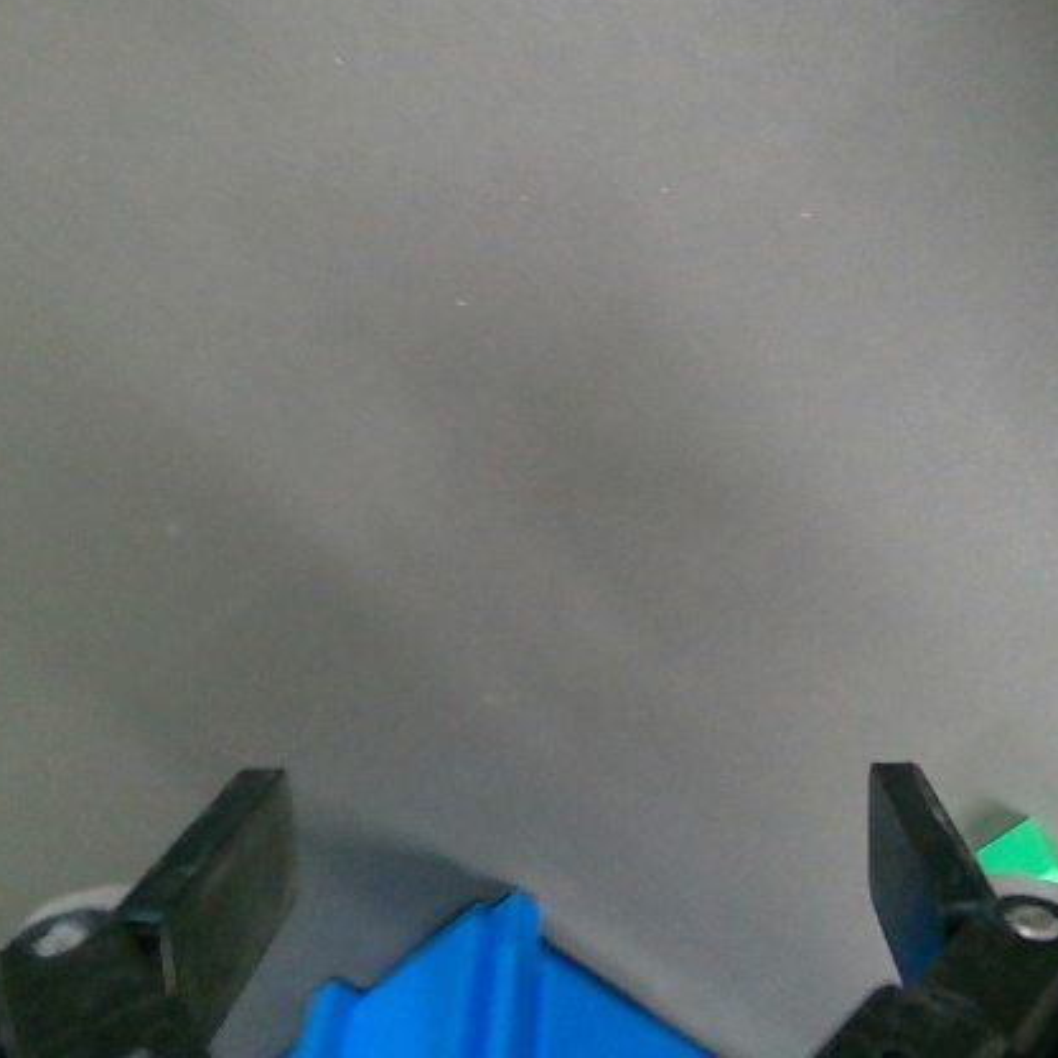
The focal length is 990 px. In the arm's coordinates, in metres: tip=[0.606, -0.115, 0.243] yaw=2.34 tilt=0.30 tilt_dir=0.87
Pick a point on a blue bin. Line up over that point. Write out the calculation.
Blue bin: pixel (492, 1005)
Where the gripper would land: (597, 381)
Gap right in the image ≈ -0.058 m
Gap up in the image ≈ -0.273 m
Image right, in the arm's axes = (cos(yaw), sin(yaw)) = (cos(2.34), sin(2.34)) = (-0.696, 0.718)
Image up, in the arm's axes = (-sin(yaw), cos(yaw)) = (-0.718, -0.696)
Move = gap right * image right + gap up * image up = -0.058 * (-0.696, 0.718) + (-0.273) * (-0.718, -0.696) = (0.236, 0.148) m
Goal = tip + move = (0.606, -0.115) + (0.236, 0.148) = (0.842, 0.033) m
Distance to move = sqrt(0.236^2 + 0.148^2) = 0.279 m
Already lined up (within 0.02 m)? 0.279 >= 0.02, so no
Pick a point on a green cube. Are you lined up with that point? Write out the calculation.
Green cube: pixel (1021, 863)
Where the gripper would land: (597, 381)
Gap right in the image ≈ 0.199 m
Gap up in the image ≈ -0.249 m
Image right, in the arm's axes = (cos(yaw), sin(yaw)) = (cos(2.34), sin(2.34)) = (-0.696, 0.718)
Image up, in the arm's axes = (-sin(yaw), cos(yaw)) = (-0.718, -0.696)
Move = gap right * image right + gap up * image up = 0.199 * (-0.696, 0.718) + (-0.249) * (-0.718, -0.696) = (0.040, 0.316) m
Goal = tip + move = (0.606, -0.115) + (0.040, 0.316) = (0.646, 0.201) m
Distance to move = sqrt(0.040^2 + 0.316^2) = 0.319 m
Lined up (within 0.02 m)? 0.319 >= 0.02, so no
